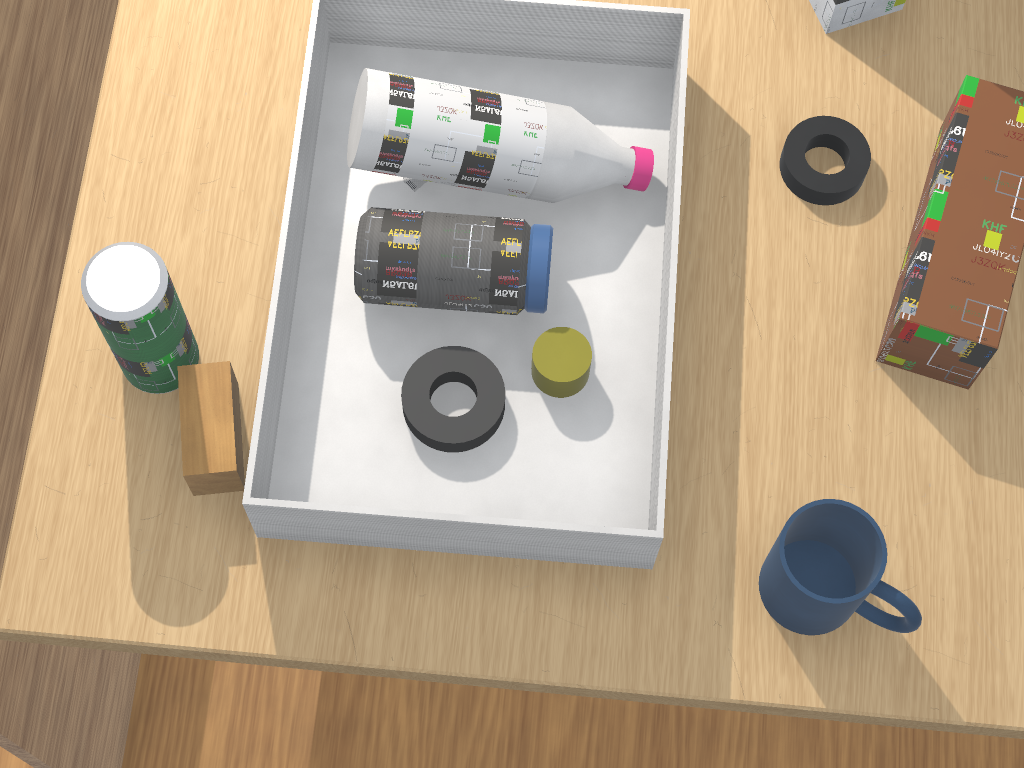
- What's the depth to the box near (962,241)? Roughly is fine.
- 115 centimetres.
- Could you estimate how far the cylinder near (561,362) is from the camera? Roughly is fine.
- 116 centimetres.
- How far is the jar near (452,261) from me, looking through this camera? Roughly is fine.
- 115 centimetres.
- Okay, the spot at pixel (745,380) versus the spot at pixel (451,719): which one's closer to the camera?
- The spot at pixel (745,380).
